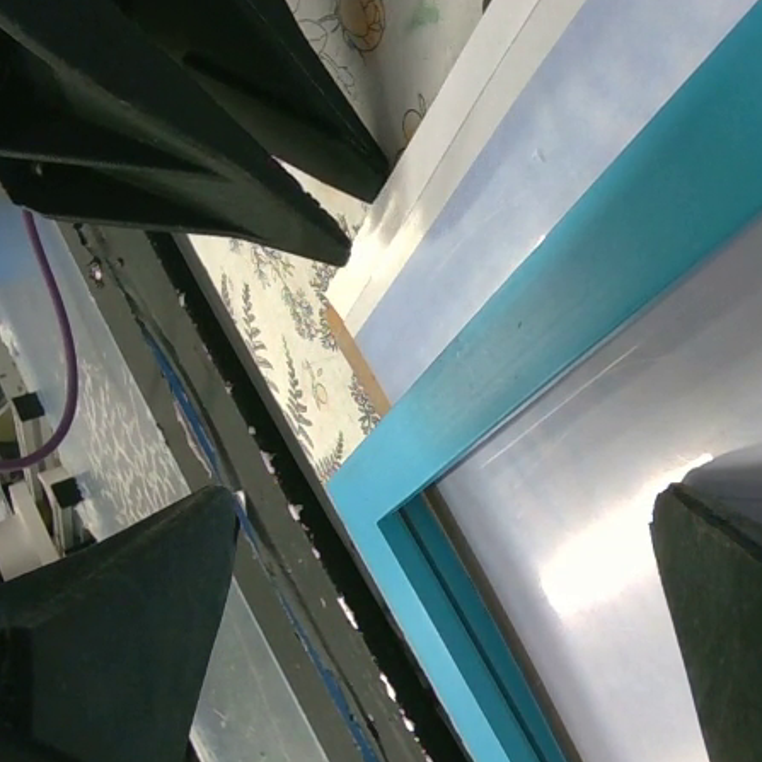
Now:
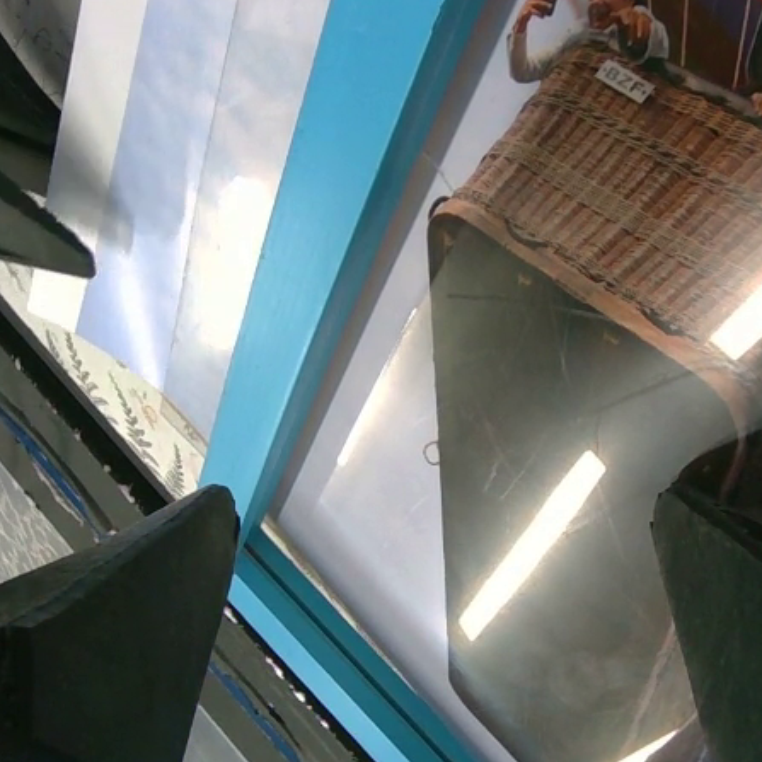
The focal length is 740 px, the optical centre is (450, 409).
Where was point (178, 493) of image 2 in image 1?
[326, 480]
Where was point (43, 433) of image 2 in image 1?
[191, 375]
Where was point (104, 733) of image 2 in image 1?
on the gripper
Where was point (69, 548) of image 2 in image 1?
[189, 491]
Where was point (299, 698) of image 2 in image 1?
[407, 725]
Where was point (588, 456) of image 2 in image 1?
out of view
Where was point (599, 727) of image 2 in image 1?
out of view
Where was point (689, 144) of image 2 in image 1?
out of view
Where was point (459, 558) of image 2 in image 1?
hidden
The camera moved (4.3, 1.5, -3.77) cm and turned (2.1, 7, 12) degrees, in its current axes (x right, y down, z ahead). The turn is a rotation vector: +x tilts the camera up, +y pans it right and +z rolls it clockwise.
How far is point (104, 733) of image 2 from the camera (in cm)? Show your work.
Match in image 1: it moves with the camera, so can't triangulate
Depth by eye ≈ 9.4 cm
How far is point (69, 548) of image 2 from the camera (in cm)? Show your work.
Match in image 1: (189, 491)
Lens distortion: small
Without the rotation = (189, 491) rotated by (-2.1, -7, -12) degrees = (108, 589)
Disparity in y = 589 − 548 = 41 px
Pixels from centre = 589 − 409 = 180 px
Depth = (focal length × move down − pixels from centre × move ahead) ÷ disparity = (740 × 1.5 − 180 × (-3.77)) ÷ 41 = (1110 − (-678.6)) ÷ 41 = 1788.6 ÷ 41 = 43.6 cm
